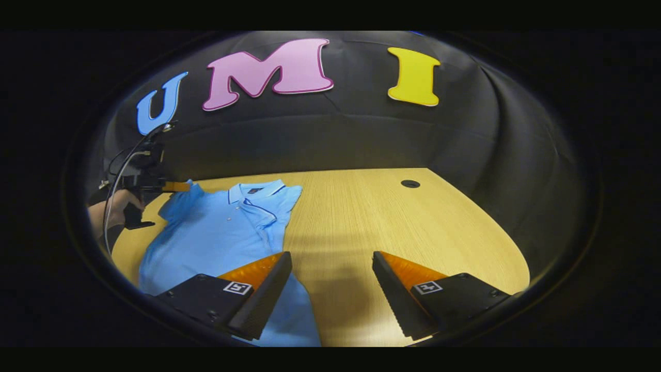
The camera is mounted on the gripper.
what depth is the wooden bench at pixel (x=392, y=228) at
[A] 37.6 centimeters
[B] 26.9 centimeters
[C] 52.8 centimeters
B
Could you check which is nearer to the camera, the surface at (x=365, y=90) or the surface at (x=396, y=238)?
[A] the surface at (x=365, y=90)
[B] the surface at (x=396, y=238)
B
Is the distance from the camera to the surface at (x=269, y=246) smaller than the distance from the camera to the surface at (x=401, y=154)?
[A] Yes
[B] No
A
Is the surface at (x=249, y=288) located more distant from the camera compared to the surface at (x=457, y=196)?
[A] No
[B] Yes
A
